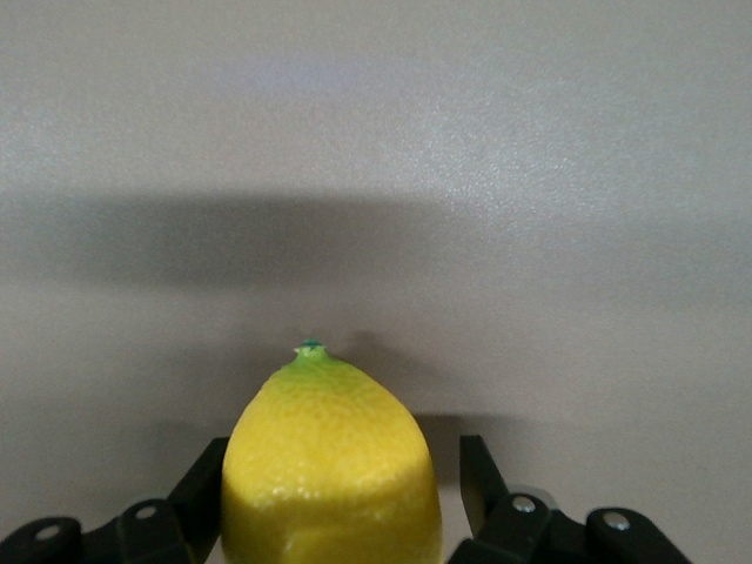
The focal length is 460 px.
Is the lemon near (328, 465) left or right of the gripper, and by how much? Measure in mm.
left: 2
